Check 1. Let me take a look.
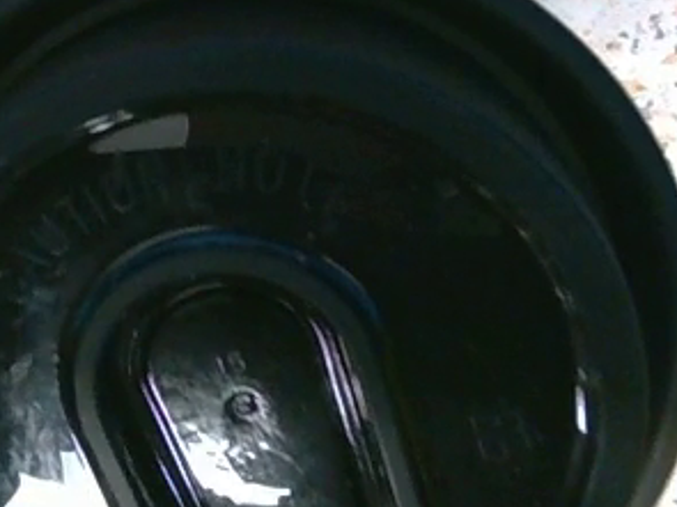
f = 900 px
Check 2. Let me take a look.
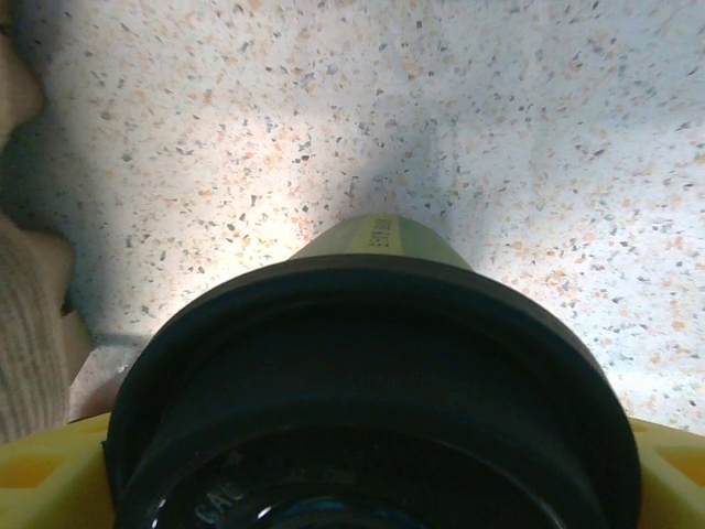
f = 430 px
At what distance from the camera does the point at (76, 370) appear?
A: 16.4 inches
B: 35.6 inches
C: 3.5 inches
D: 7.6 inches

D

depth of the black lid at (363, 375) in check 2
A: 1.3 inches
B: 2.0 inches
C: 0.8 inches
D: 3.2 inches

B

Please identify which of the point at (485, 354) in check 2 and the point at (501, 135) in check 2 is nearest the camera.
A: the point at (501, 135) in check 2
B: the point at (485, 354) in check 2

B

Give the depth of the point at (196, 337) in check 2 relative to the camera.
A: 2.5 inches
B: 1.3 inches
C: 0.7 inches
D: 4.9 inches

A

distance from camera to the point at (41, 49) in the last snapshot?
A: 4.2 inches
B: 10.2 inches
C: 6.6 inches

C

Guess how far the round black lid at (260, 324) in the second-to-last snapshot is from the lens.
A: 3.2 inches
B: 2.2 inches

A

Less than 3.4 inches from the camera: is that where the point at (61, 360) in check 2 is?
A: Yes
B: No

B

